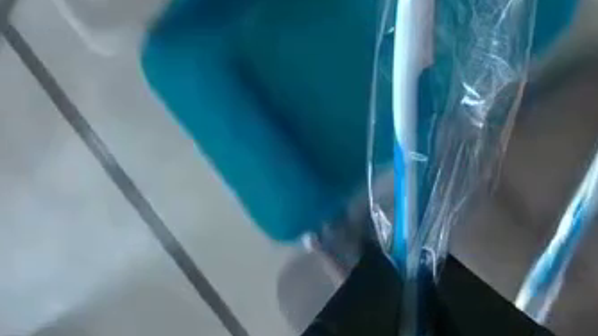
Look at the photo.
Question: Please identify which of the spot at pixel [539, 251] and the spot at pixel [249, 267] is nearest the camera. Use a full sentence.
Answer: Measured from the camera, the closer of the spot at pixel [539, 251] and the spot at pixel [249, 267] is the spot at pixel [539, 251].

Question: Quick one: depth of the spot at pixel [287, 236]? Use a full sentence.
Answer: Seen from the camera, the spot at pixel [287, 236] lies at a depth of 28.0 cm.

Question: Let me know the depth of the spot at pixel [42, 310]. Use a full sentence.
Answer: The picture puts the spot at pixel [42, 310] at a depth of 269.2 cm.

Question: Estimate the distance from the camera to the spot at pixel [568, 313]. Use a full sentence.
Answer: The camera is separated from the spot at pixel [568, 313] by 28.4 cm.

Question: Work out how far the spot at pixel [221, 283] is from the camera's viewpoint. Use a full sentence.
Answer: Relative to the camera, the spot at pixel [221, 283] sits at a depth of 188.8 cm.

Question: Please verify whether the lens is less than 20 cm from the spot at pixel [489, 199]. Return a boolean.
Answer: false

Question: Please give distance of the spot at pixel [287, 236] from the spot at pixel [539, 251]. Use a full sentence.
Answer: The distance of the spot at pixel [287, 236] from the spot at pixel [539, 251] is about 12.7 cm.

